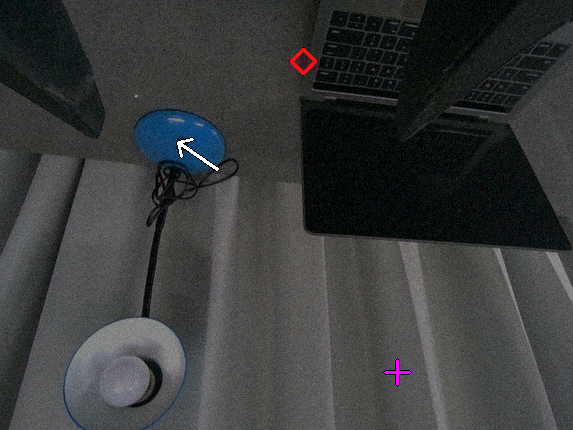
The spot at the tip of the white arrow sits 21 inches from the camera.
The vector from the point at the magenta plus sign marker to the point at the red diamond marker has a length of 18 inches.
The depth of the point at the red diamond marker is 17 inches.
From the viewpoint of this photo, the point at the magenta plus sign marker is 21 inches away.
